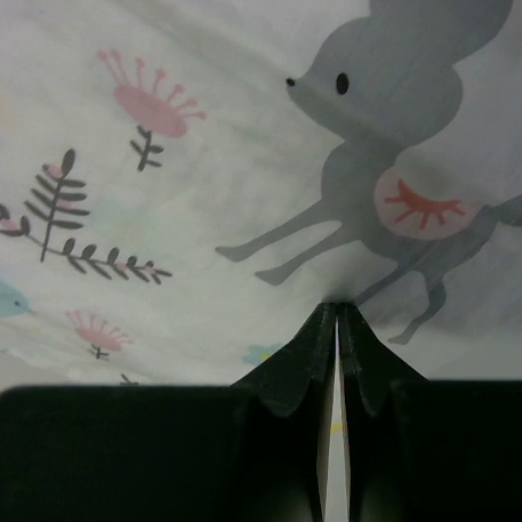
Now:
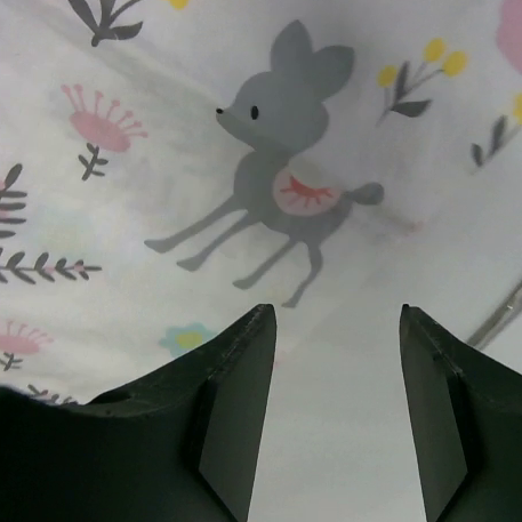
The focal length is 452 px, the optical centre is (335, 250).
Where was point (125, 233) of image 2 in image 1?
[193, 234]
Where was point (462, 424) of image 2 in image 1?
on the gripper
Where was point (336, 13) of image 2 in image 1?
out of view
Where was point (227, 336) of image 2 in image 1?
on the gripper
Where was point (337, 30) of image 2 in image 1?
out of view
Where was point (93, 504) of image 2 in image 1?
on the gripper
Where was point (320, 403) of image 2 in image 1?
hidden
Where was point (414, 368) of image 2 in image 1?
on the gripper
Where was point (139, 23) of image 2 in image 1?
out of view
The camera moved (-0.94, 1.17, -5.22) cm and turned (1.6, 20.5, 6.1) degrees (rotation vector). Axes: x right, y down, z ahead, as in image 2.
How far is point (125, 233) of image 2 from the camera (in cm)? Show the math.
Match in image 1: (193, 234)
Lens distortion: small
With the camera's turn undone = (193, 234) rotated by (-1.6, -20.5, -6.1) degrees = (-17, 273)
Disparity in x = -17 − 125 = -142 px
Pixels from centre = -17 − 335 = -352 px
Depth = (focal length × move right − pixels from centre × move ahead) ÷ disparity = (452 × (-0.94) − (-352) × (-5.22)) ÷ (-142) = (-424.88 − 1837.44) ÷ (-142) = -2262.32 ÷ (-142) = 15.9 cm
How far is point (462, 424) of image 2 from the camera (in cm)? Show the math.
Match in image 1: it moves with the camera, so can't triangulate
Depth ≈ 7.1 cm
